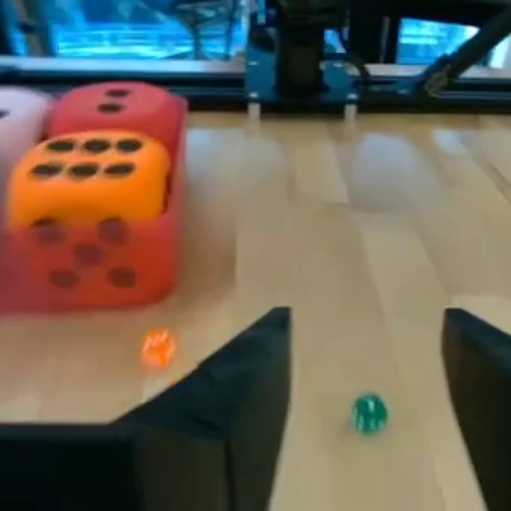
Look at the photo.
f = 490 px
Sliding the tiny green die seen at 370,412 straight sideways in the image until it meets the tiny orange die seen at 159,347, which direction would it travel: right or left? Left.
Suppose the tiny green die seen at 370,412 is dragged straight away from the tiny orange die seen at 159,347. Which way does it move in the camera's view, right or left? Right.
